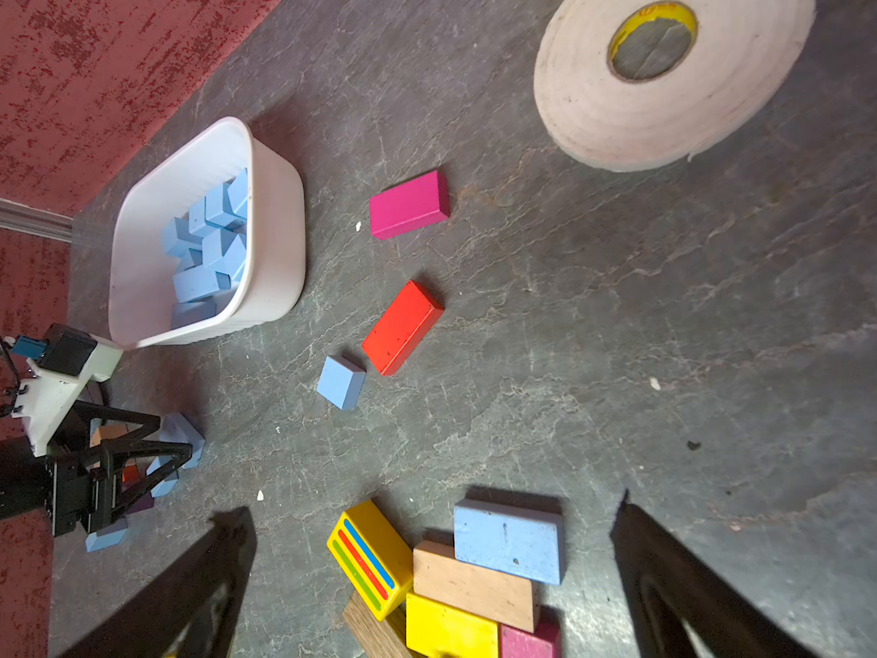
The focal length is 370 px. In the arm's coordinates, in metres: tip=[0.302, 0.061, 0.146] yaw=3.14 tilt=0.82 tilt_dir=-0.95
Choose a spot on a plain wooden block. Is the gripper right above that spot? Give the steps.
Plain wooden block: at (496, 595)
Spot straight below the gripper: (557, 458)
Offset right in the picture ≈ -0.034 m
Offset up in the picture ≈ -0.069 m
Picture right, in the arm's axes = (cos(yaw), sin(yaw)) = (cos(3.14), sin(3.14)) = (-1.000, 0.002)
Picture up, in the arm's axes = (-sin(yaw), cos(yaw)) = (-0.002, -1.000)
Move = offset right * picture right + offset up * picture up = -0.034 * (-1.000, 0.002) + (-0.069) * (-0.002, -1.000) = (0.034, 0.069) m
Target = tip + move = (0.302, 0.061) + (0.034, 0.069) = (0.336, 0.130) m
Length of the move = sqrt(0.034^2 + 0.069^2) = 0.077 m
Lined up (within 0.02 m)? 0.077 >= 0.02, so no
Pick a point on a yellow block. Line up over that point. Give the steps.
Yellow block: at (368, 546)
Spot straight below the gripper: (557, 458)
Offset right in the picture ≈ -0.112 m
Offset up in the picture ≈ -0.056 m
Picture right, in the arm's axes = (cos(yaw), sin(yaw)) = (cos(3.14), sin(3.14)) = (-1.000, 0.002)
Picture up, in the arm's axes = (-sin(yaw), cos(yaw)) = (-0.002, -1.000)
Move = offset right * picture right + offset up * picture up = -0.112 * (-1.000, 0.002) + (-0.056) * (-0.002, -1.000) = (0.112, 0.056) m
Target = tip + move = (0.302, 0.061) + (0.112, 0.056) = (0.414, 0.117) m
Length of the move = sqrt(0.112^2 + 0.056^2) = 0.125 m
Lined up before moving (within 0.02 m)? 0.125 >= 0.02, so no
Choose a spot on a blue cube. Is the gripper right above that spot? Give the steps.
Blue cube: at (342, 375)
Spot straight below the gripper: (557, 458)
Offset right in the picture ≈ -0.149 m
Offset up in the picture ≈ 0.045 m
Picture right, in the arm's axes = (cos(yaw), sin(yaw)) = (cos(3.14), sin(3.14)) = (-1.000, 0.002)
Picture up, in the arm's axes = (-sin(yaw), cos(yaw)) = (-0.002, -1.000)
Move = offset right * picture right + offset up * picture up = -0.149 * (-1.000, 0.002) + 0.045 * (-0.002, -1.000) = (0.149, -0.045) m
Target = tip + move = (0.302, 0.061) + (0.149, -0.045) = (0.451, 0.016) m
Length of the move = sqrt(0.149^2 + (-0.045)^2) = 0.156 m
Lined up (within 0.02 m)? 0.156 >= 0.02, so no
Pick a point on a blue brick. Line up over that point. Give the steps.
Blue brick: at (510, 540)
Spot straight below the gripper: (557, 458)
Offset right in the picture ≈ -0.024 m
Offset up in the picture ≈ -0.040 m
Picture right, in the arm's axes = (cos(yaw), sin(yaw)) = (cos(3.14), sin(3.14)) = (-1.000, 0.002)
Picture up, in the arm's axes = (-sin(yaw), cos(yaw)) = (-0.002, -1.000)
Move = offset right * picture right + offset up * picture up = -0.024 * (-1.000, 0.002) + (-0.040) * (-0.002, -1.000) = (0.024, 0.040) m
Target = tip + move = (0.302, 0.061) + (0.024, 0.040) = (0.326, 0.101) m
Length of the move = sqrt(0.024^2 + 0.040^2) = 0.047 m
Lined up before moving (within 0.02 m)? 0.047 >= 0.02, so no
